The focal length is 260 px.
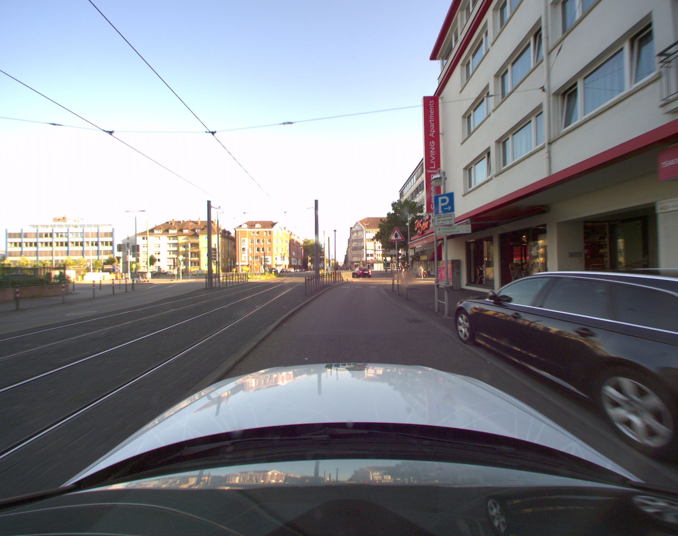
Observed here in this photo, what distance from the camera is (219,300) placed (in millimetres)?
11855

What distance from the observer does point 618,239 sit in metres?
7.94

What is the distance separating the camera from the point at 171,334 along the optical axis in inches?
231

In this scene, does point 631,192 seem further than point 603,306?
Yes

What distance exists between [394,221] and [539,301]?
124 ft

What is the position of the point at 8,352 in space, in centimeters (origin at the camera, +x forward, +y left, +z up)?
(486, 607, -153)

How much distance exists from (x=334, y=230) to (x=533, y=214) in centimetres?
1594

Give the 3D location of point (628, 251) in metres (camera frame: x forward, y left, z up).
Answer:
(8.05, -9.14, 0.50)

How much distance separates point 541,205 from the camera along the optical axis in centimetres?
832

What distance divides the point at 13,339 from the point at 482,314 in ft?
31.8

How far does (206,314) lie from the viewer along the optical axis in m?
8.38

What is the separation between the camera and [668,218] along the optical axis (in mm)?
5190

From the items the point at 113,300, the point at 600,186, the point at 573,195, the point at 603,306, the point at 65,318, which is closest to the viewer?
the point at 603,306

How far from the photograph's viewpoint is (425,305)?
968cm

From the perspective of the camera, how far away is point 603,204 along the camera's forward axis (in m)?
6.46

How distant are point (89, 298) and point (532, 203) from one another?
21.9 metres

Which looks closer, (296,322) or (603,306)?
(603,306)

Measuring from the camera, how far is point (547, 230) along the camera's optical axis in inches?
325

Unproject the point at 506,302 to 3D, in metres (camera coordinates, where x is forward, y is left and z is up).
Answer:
(3.91, -2.54, -0.52)

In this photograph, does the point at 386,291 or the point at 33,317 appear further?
the point at 386,291

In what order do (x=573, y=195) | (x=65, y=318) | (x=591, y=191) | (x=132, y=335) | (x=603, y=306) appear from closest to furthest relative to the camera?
(x=603, y=306)
(x=132, y=335)
(x=591, y=191)
(x=573, y=195)
(x=65, y=318)

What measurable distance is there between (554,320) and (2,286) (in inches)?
838

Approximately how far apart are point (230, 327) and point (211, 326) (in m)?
0.51
